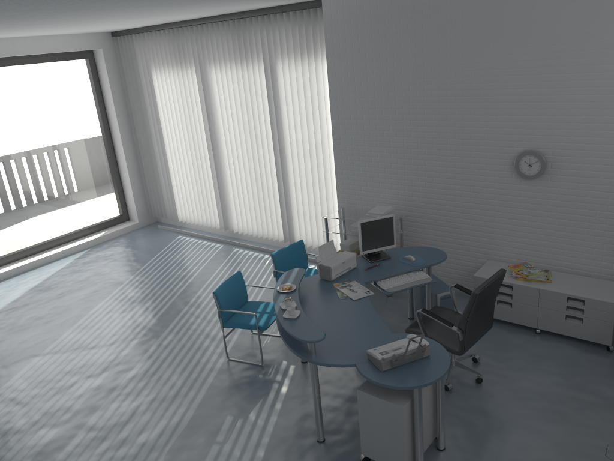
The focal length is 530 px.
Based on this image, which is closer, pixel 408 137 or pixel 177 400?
pixel 177 400

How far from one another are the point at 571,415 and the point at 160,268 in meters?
5.38

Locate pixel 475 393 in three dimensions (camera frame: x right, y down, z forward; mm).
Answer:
(1359, 1311, 4282)

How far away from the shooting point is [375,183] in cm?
614

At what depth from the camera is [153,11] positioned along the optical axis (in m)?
5.23

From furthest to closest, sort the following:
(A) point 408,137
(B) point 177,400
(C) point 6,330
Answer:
(C) point 6,330
(A) point 408,137
(B) point 177,400

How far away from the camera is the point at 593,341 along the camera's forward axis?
470 centimetres

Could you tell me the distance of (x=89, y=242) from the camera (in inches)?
337

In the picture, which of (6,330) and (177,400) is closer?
(177,400)

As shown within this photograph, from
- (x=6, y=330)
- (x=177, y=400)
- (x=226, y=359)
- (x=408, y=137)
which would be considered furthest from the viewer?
(x=6, y=330)

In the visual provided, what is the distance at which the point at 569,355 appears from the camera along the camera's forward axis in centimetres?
465

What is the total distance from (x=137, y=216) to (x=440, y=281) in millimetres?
5820

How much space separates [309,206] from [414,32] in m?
2.56

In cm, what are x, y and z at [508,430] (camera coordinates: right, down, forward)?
(146, 145, 386)

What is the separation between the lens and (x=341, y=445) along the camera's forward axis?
3880mm

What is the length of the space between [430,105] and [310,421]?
327 centimetres

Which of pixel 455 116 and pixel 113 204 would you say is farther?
pixel 113 204

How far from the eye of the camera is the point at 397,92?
5.60 metres

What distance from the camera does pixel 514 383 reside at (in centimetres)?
436

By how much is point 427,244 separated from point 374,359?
2761 millimetres

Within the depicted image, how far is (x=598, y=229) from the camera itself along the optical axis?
481cm

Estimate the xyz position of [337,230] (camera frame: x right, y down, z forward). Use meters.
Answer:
(0.36, 0.00, 6.24)

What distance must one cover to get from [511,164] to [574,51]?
111 centimetres
